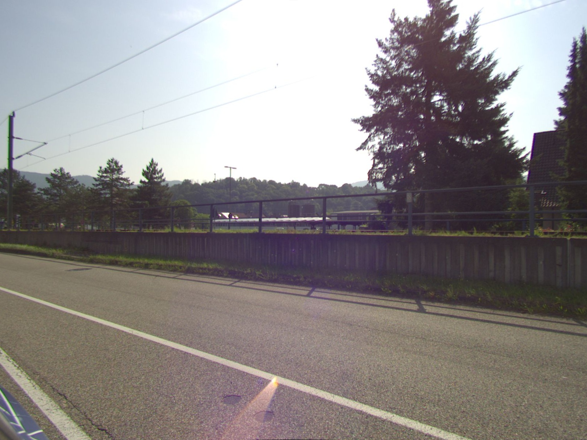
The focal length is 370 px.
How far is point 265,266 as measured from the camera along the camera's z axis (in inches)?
415

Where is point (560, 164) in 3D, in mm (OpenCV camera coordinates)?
(18154, -3697, 24754)

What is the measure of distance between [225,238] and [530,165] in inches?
841

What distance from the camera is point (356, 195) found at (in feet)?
30.0

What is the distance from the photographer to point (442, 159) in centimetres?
2302

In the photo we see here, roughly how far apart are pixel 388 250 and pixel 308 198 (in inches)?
108

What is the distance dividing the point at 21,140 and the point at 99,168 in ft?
96.1

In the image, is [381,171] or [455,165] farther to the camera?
[381,171]

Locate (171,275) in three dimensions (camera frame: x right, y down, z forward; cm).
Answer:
(-360, 161, 1080)

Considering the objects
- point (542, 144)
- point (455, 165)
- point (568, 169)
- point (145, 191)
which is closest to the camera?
point (455, 165)

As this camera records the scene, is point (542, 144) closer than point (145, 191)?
Yes

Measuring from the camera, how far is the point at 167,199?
1867 inches

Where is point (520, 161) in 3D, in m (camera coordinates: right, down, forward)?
(13.48, -3.40, 21.62)

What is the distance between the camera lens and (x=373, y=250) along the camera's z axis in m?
8.68

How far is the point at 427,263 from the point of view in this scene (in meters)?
7.87

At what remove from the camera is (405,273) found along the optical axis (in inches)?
319

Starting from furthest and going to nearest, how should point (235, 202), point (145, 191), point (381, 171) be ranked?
point (145, 191), point (381, 171), point (235, 202)

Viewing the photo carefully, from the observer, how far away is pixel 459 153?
23.3 meters

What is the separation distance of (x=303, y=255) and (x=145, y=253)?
804cm

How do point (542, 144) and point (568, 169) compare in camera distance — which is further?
point (542, 144)

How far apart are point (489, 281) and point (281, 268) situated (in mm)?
4989

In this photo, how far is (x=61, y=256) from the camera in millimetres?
17108

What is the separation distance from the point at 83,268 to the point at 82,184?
60.2 m
